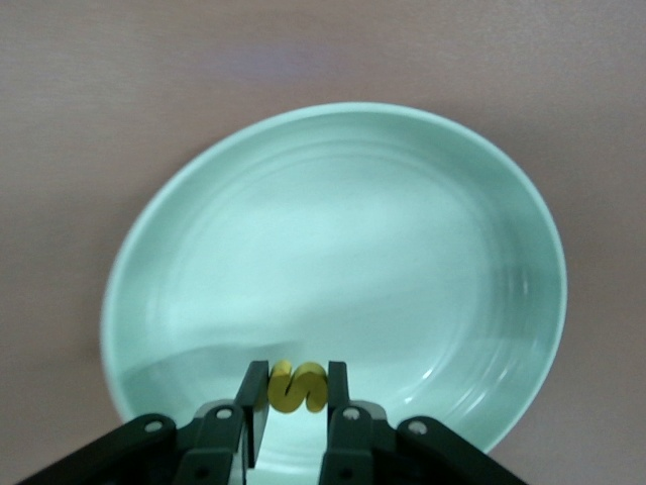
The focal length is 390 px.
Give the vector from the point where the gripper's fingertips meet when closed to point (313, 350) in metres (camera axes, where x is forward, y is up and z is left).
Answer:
(0.026, 0.008, -0.005)

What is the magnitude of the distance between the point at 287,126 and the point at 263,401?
101 mm

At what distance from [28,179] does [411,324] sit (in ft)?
0.58

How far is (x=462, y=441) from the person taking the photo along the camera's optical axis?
10.4 cm

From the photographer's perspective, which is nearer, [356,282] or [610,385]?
[356,282]

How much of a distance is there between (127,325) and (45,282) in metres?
0.05

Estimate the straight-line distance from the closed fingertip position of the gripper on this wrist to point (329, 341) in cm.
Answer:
3.2

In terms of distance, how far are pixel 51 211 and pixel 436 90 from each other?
16.8 centimetres

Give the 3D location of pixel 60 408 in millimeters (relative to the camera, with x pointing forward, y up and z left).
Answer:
(185, -79, 127)

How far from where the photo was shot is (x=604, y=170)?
0.19m

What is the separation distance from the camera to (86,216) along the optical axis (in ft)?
0.53

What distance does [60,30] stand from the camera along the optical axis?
140 millimetres

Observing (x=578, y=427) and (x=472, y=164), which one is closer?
(x=472, y=164)

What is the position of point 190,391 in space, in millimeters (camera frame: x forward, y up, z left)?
(182, -69, 63)

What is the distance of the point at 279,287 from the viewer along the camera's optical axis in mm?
177

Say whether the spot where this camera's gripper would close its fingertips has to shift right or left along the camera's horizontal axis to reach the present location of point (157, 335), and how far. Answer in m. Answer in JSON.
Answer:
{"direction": "left", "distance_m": 0.062}

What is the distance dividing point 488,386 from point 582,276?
0.254ft

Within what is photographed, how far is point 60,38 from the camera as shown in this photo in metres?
0.14

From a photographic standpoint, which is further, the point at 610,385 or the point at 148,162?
the point at 610,385

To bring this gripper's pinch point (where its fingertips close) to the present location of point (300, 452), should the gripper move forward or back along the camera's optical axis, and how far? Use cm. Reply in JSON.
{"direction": "forward", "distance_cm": 3.9}

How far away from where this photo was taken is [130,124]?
0.15m

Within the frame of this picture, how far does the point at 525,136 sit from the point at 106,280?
199mm

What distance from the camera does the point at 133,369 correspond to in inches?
6.36

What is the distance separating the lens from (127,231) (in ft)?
0.54

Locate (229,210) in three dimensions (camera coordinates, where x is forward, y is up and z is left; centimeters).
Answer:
(16.1, 1.4, 4.0)
